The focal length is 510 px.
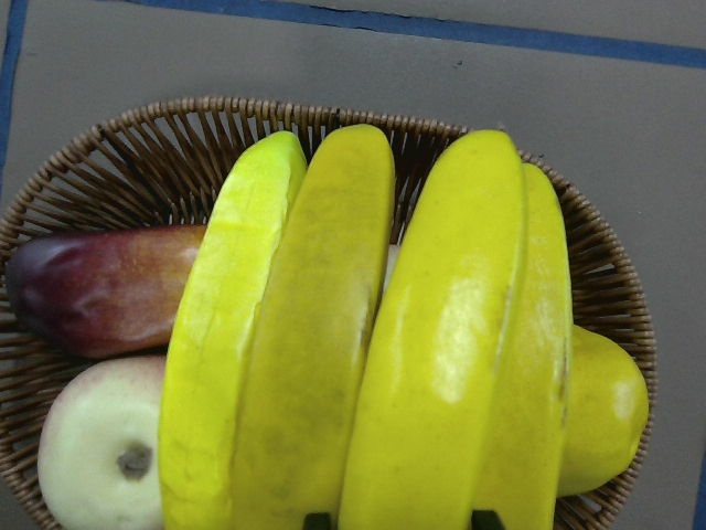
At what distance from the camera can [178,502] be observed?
0.167 metres

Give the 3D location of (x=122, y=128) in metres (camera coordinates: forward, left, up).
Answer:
(0.230, 0.104, 0.061)

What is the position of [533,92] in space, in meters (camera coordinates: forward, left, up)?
(0.267, -0.094, 0.090)

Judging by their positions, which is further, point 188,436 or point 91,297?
point 91,297

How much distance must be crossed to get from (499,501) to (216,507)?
8.7 centimetres

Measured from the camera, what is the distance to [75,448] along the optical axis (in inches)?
7.75

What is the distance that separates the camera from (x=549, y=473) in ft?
0.495

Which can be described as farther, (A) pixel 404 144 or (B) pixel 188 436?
(A) pixel 404 144

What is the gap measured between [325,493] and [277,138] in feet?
0.470

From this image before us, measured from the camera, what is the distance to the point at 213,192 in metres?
0.264

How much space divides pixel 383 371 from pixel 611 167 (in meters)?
0.196

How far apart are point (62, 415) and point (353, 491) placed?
0.133 meters

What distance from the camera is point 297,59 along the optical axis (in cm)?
27.2

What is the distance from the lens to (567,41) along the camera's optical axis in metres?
0.266

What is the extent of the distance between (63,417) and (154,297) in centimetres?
5.8

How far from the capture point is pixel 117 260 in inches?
8.40

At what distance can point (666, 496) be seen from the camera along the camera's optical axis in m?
0.266

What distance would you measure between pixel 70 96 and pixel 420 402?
258 millimetres

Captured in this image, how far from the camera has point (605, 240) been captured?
22.4cm

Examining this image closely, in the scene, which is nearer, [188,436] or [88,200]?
[188,436]

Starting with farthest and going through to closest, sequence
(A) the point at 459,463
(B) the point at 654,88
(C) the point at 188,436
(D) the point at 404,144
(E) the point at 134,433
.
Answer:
(B) the point at 654,88 > (D) the point at 404,144 > (E) the point at 134,433 > (C) the point at 188,436 > (A) the point at 459,463

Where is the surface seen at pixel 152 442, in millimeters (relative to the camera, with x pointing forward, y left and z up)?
(199, 79, -70)

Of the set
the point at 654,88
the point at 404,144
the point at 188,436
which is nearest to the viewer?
the point at 188,436
